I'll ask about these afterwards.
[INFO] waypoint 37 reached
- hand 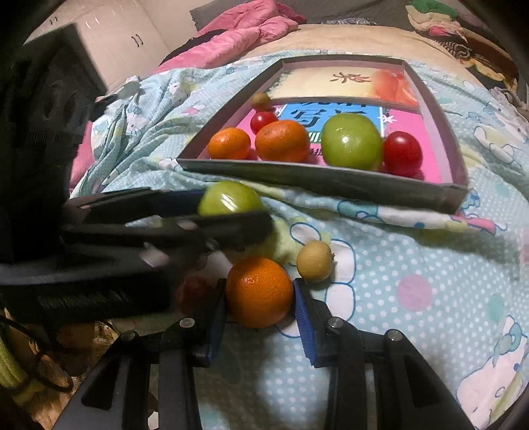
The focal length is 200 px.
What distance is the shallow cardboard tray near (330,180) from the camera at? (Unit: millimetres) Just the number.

108

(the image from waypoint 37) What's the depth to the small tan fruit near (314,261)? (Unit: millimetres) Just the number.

105

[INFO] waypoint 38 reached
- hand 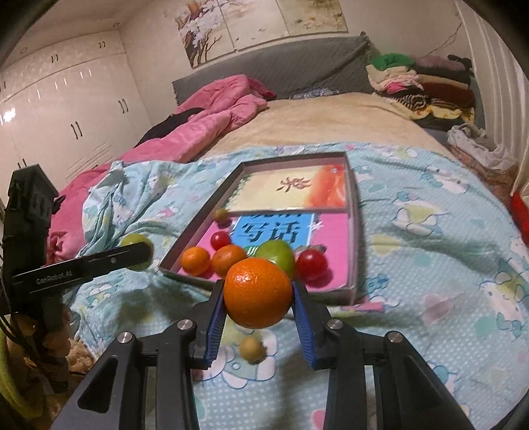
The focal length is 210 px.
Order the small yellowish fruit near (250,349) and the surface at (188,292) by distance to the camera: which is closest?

small yellowish fruit near (250,349)

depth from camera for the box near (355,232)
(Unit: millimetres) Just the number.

201

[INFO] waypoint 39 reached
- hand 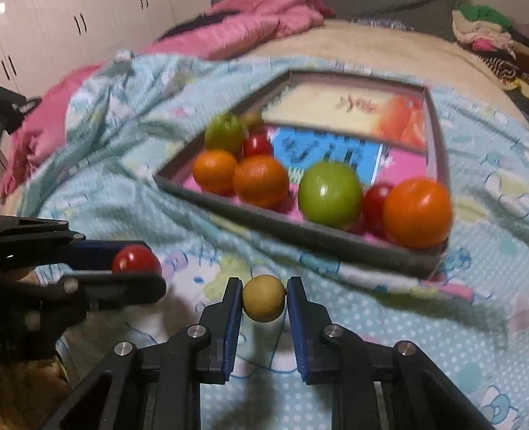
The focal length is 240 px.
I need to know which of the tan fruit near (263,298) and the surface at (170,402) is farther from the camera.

tan fruit near (263,298)

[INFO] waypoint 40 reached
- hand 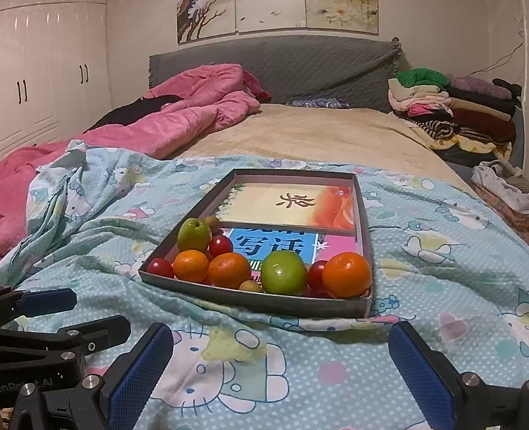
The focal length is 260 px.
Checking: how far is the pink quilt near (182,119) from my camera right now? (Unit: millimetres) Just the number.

839

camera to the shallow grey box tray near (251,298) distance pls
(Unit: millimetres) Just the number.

209

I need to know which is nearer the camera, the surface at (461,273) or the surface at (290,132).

surface at (461,273)

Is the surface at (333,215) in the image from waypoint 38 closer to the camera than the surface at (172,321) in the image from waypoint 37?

Nope

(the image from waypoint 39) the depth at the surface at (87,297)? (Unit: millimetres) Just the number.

79

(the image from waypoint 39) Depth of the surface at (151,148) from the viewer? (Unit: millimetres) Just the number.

297

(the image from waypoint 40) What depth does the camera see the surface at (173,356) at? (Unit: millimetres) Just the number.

190

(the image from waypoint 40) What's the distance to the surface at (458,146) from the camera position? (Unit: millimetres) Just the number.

1202

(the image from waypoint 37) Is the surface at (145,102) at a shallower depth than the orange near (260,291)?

Nope

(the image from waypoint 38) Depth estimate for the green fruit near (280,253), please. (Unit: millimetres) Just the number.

186

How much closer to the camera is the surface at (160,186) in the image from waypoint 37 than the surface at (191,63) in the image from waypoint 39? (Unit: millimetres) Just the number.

276

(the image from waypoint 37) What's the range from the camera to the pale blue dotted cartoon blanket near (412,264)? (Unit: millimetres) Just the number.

90

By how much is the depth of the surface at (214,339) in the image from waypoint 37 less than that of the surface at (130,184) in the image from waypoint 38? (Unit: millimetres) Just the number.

395

